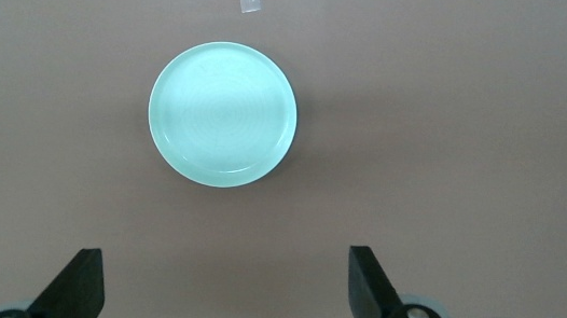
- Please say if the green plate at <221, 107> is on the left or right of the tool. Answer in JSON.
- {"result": "left"}
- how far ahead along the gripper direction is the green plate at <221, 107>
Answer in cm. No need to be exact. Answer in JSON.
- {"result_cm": 37}
